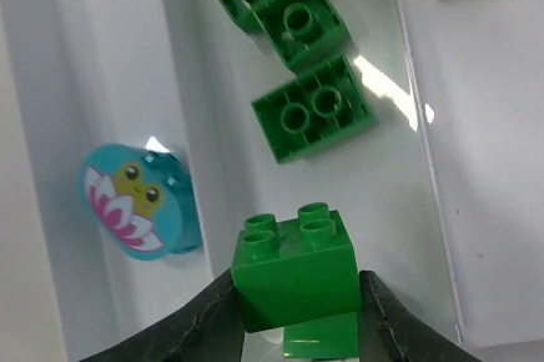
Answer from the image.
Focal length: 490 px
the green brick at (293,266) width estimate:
3.3 cm.
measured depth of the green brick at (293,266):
13.1 cm.
